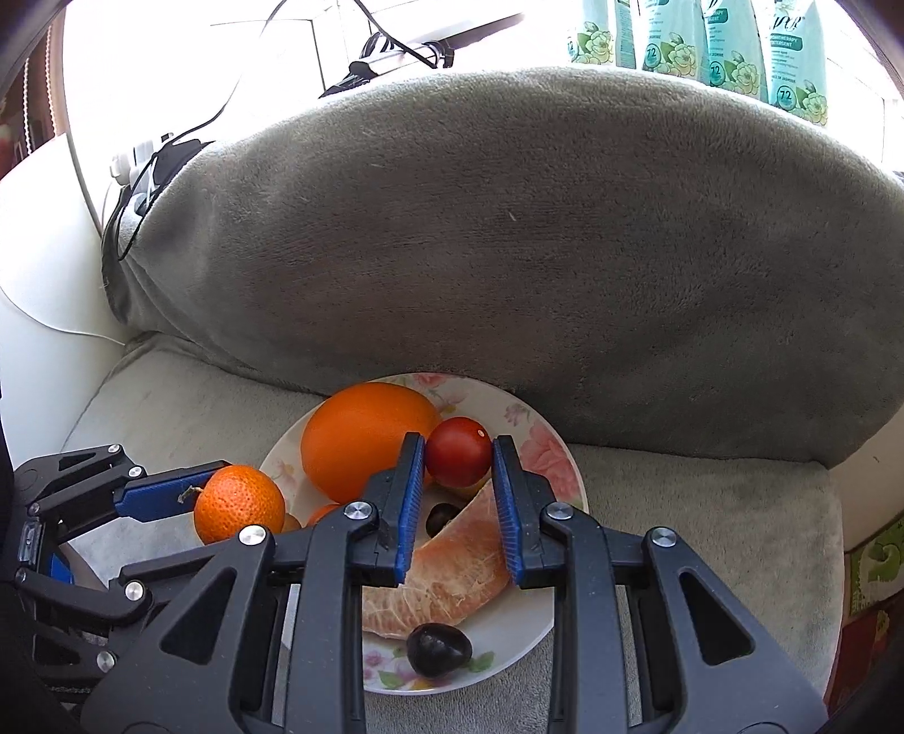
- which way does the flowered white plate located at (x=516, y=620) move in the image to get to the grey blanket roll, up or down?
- up
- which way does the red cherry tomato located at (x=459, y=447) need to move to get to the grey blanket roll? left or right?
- right
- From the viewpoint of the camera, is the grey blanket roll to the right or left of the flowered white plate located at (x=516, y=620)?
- right
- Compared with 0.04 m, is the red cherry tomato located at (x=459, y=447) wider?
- no
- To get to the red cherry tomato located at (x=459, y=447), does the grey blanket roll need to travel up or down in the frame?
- down
